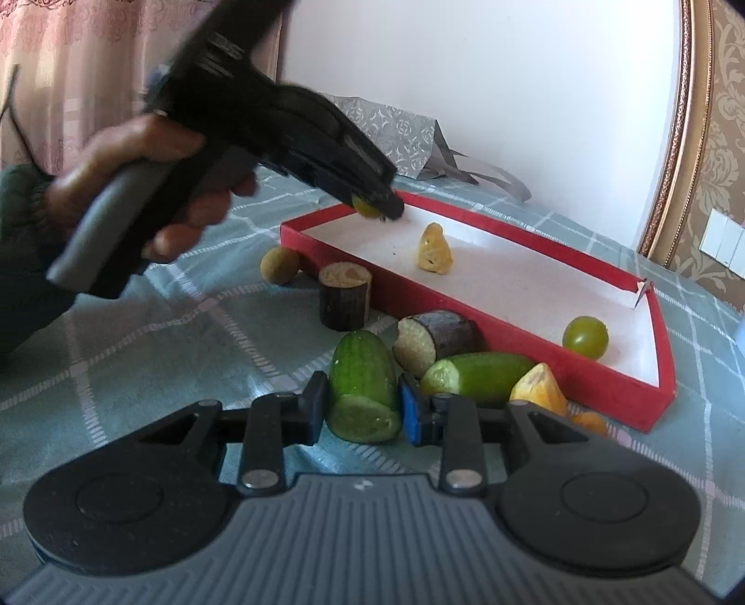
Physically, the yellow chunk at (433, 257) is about 4.1 cm in length.
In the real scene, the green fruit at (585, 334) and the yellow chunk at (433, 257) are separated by 14.2 cm, point to point.
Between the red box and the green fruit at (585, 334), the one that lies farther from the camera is the red box.
